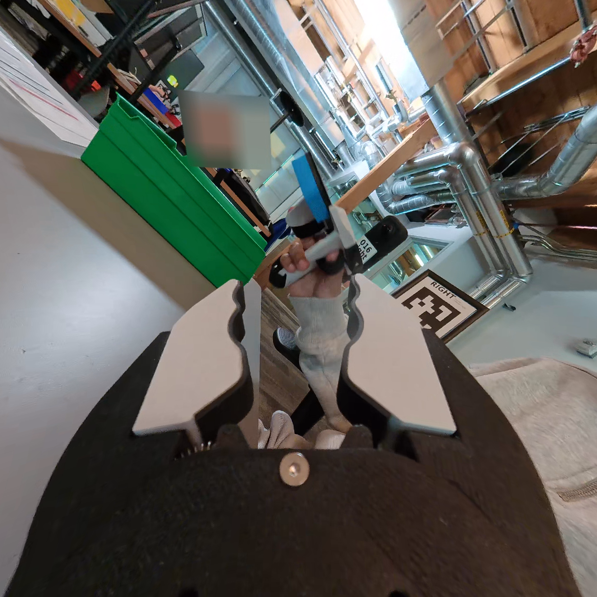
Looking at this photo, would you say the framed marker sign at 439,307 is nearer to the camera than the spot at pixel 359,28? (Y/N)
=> Y
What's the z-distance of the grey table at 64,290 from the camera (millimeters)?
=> 178 millimeters
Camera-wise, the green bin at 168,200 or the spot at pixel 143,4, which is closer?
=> The green bin at 168,200
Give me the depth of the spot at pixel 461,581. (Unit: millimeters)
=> 37 millimeters
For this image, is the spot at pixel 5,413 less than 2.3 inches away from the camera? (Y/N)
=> N
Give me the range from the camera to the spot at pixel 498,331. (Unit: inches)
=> 101.3 inches
